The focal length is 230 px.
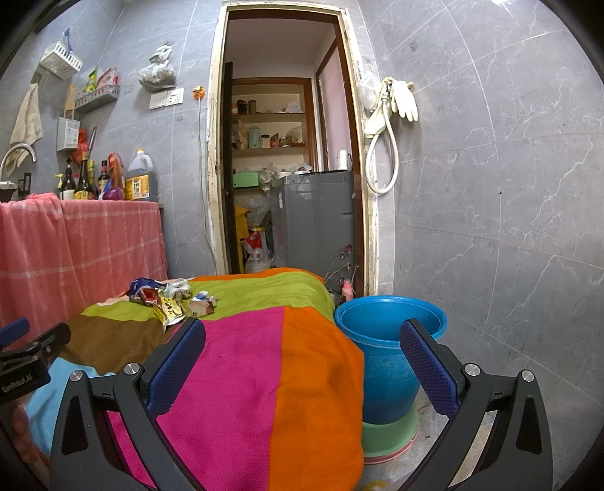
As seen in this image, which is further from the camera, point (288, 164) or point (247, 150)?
point (288, 164)

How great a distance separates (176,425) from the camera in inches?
5.92

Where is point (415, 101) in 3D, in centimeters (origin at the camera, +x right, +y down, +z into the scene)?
(48.9, -63.4, 73.5)

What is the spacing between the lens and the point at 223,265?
97.1 cm

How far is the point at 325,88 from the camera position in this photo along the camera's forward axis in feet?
5.88

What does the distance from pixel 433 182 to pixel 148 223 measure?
1.07 metres

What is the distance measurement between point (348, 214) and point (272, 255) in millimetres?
800

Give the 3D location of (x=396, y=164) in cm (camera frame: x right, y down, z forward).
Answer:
(43.0, -38.7, 91.7)

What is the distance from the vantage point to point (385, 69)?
0.86 m

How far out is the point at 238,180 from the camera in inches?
78.10

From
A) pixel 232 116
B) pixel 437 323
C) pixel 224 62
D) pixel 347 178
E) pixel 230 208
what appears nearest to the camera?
pixel 437 323

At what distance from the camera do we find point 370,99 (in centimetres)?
86.1

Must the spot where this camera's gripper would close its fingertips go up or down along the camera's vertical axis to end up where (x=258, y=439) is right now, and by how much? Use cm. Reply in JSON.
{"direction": "down", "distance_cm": 12.9}

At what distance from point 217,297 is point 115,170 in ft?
2.32

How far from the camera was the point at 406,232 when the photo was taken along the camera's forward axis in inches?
39.15

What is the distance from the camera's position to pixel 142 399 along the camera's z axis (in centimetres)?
5.2

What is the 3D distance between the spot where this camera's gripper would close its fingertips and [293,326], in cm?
18.5

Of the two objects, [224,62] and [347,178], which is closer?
[224,62]

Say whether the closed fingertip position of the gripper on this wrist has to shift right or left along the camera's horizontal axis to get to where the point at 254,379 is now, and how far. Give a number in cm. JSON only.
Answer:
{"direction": "left", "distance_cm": 5.0}

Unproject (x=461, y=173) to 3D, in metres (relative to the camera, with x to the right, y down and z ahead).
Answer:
(0.547, -0.262, 0.613)

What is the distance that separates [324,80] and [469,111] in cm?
175.7

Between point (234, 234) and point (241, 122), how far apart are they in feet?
3.92

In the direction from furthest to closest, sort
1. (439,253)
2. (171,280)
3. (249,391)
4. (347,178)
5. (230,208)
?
1. (230,208)
2. (347,178)
3. (439,253)
4. (171,280)
5. (249,391)

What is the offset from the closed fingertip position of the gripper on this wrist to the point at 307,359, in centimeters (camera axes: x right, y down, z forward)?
(0.8, 8.9, 11.9)

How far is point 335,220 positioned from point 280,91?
1.71 m

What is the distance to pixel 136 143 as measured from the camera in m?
0.77

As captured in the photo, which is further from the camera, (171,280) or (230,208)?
(230,208)
